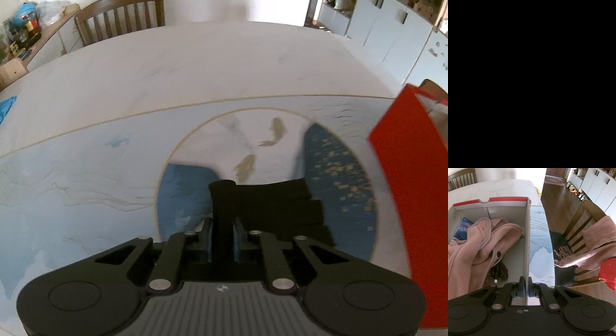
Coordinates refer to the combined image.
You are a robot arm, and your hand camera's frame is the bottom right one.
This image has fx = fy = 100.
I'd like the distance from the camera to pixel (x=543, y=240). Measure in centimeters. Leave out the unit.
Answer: 26.8
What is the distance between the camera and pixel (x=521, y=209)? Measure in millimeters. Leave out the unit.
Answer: 210
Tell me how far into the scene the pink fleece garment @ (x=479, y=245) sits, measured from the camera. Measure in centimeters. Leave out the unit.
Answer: 15.5
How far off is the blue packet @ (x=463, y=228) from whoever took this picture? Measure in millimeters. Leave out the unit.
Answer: 202
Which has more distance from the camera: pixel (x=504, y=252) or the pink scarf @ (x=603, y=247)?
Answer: pink scarf @ (x=603, y=247)
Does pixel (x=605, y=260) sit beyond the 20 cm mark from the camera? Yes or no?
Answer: Yes.
